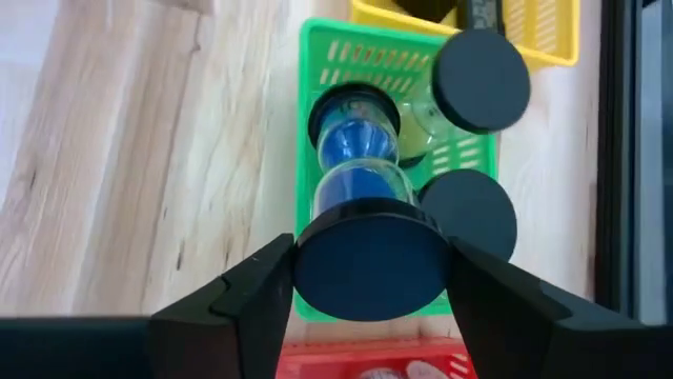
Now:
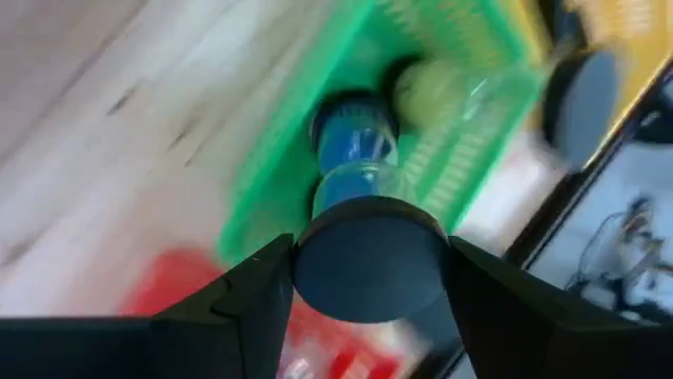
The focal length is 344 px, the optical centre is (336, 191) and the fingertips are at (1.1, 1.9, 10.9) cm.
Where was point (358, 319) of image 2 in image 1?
[363, 318]
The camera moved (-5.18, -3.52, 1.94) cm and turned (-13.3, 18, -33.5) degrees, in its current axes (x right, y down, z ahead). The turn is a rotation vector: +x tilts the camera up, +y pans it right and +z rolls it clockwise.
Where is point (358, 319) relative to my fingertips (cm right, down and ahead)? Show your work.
Match in image 1: (363, 318)
Lens distortion: small
Without the rotation = (363, 318) rotated by (13.3, -18, 33.5) degrees = (208, 204)
Shift in x = 208 - 358 = -150 px
Pixels from centre = 208 - 336 = -128 px
Depth = (focal length * move right - pixels from centre * move ahead) / shift = (344 * (-5.18) - (-128) * 1.94) / (-150) = (-1781.92 - (-248.32)) / (-150) = -1533.6 / (-150) = 10.2 cm
Right of the camera = (x - centre x) * depth / focal length = (358 - 336) * 10.2 / 344 = 0.7 cm
Down from the camera = (y - centre y) * depth / focal length = (319 - 191) * 10.2 / 344 = 3.8 cm
From the fingertips = (right, down, depth) - fingertips = (0.7, 3.8, 10.2) - (1.1, 1.9, 10.9) = (-0.4, 1.9, -0.7) cm
If I closed now, would that point be between the fingertips? maybe
